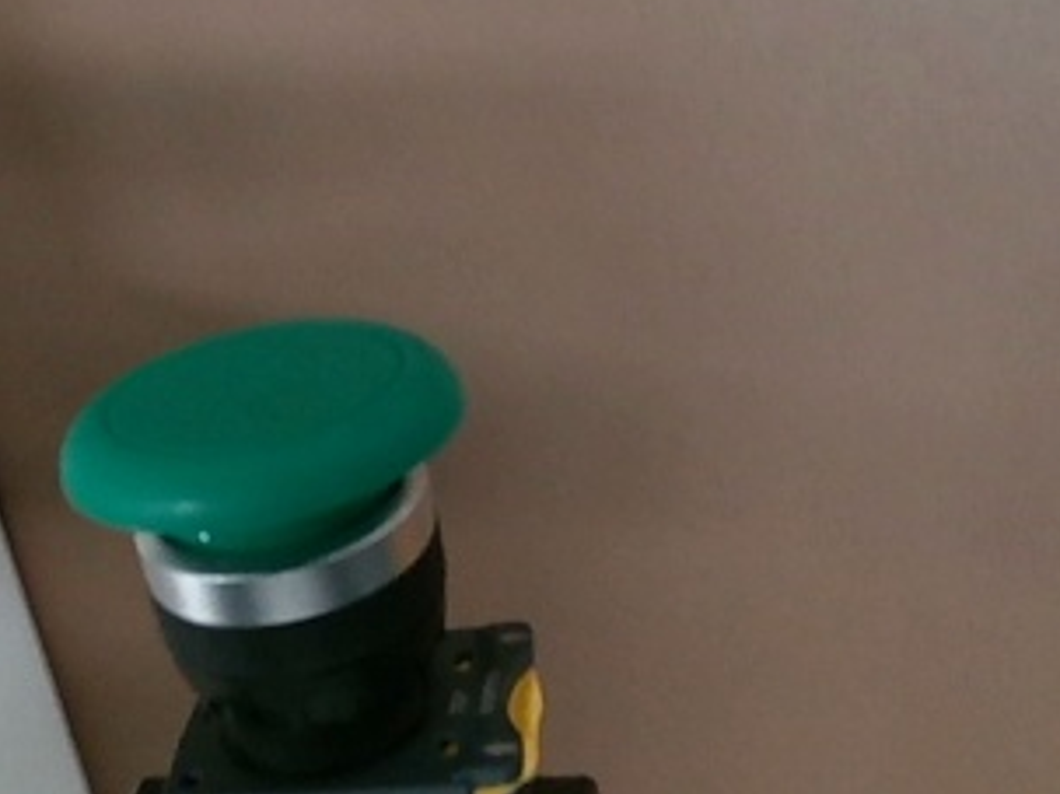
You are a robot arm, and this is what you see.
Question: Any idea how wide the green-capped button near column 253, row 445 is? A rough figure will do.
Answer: Roughly 4cm.

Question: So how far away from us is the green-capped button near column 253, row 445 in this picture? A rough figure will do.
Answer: 12cm from the camera.

